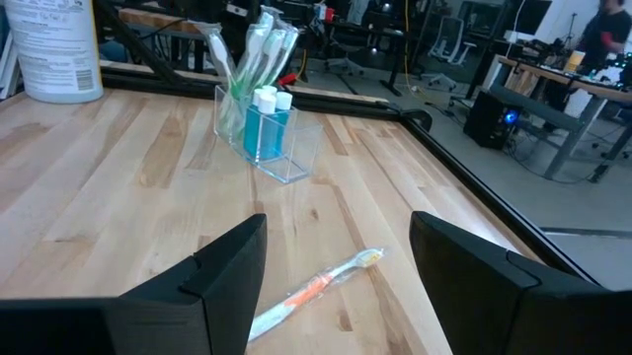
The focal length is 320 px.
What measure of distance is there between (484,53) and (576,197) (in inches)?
108.99

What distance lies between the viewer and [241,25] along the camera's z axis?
1.525 feet

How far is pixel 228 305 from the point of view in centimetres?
7.3

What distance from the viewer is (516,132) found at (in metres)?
3.218

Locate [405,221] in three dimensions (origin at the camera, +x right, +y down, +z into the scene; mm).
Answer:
(117, 59, 411)

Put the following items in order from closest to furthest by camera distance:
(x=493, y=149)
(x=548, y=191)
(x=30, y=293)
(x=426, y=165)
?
(x=30, y=293)
(x=426, y=165)
(x=548, y=191)
(x=493, y=149)

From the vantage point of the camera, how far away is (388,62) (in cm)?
489.8

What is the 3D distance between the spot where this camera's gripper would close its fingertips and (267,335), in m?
0.176

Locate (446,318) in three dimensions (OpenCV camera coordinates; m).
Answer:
(0.039, 0.042, 0.093)

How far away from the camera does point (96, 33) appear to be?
522 mm

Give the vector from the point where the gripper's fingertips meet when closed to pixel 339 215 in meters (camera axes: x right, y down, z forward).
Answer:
(0.021, 0.031, 0.288)

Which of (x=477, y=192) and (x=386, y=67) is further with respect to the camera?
(x=386, y=67)

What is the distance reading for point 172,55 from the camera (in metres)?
1.569

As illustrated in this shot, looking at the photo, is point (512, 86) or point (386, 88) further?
point (386, 88)

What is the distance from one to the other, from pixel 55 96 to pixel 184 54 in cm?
120.7

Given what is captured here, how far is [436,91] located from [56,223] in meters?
5.438

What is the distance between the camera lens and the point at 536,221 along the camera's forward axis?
214.7 cm

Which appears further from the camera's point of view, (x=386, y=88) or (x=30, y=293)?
(x=386, y=88)

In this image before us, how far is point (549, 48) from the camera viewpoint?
128.08 inches

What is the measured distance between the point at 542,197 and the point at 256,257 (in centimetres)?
299.9

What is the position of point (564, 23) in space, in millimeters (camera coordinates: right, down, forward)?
(2650, -1610, 3367)

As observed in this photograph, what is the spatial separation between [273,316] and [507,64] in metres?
3.926

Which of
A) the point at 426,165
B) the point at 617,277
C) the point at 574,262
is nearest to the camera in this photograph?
the point at 574,262

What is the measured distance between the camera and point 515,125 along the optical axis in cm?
317.0

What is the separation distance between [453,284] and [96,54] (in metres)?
0.636

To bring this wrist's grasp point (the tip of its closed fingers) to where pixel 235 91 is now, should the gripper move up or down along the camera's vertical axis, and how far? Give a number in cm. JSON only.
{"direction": "up", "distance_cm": 13.7}

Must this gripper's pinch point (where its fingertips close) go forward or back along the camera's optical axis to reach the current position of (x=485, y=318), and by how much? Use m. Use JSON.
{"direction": "back", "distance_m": 0.036}
